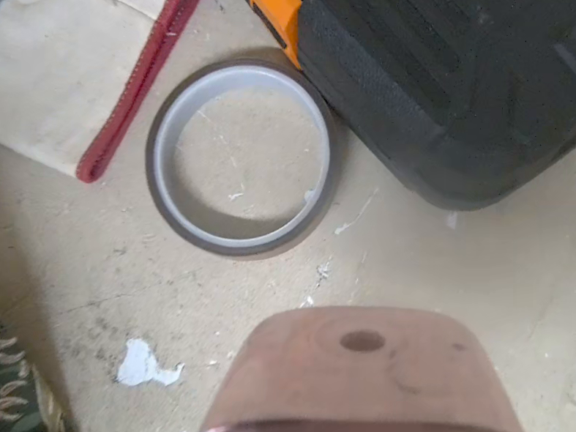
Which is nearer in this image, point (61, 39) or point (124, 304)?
point (124, 304)

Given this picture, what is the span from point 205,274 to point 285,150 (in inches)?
2.73

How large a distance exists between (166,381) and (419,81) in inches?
6.69

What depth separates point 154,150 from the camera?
0.809 feet

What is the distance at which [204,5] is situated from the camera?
271mm

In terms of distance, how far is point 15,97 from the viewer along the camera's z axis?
0.887ft

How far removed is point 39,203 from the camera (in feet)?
0.871

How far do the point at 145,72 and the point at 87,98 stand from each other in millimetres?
31

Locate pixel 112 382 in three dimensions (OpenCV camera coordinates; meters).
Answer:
(-0.082, 0.075, 0.242)

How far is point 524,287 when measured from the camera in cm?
22.2

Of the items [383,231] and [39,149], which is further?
[39,149]

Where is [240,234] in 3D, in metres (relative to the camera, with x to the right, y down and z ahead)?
(-0.021, 0.009, 0.245)

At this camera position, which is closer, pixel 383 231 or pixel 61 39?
pixel 383 231

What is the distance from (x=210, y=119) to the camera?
25.7 cm

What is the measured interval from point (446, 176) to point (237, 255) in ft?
0.328

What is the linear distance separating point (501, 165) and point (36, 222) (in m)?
0.222

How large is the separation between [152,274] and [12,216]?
78 millimetres

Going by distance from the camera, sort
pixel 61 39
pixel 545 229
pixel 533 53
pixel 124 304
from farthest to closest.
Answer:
1. pixel 61 39
2. pixel 124 304
3. pixel 545 229
4. pixel 533 53

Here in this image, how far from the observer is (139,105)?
0.265 m

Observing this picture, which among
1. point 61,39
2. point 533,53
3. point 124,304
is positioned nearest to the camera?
point 533,53

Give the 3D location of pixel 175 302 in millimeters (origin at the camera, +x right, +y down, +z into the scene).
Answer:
(-53, 40, 245)

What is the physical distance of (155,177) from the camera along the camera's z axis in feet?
0.798

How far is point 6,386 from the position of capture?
22.1cm
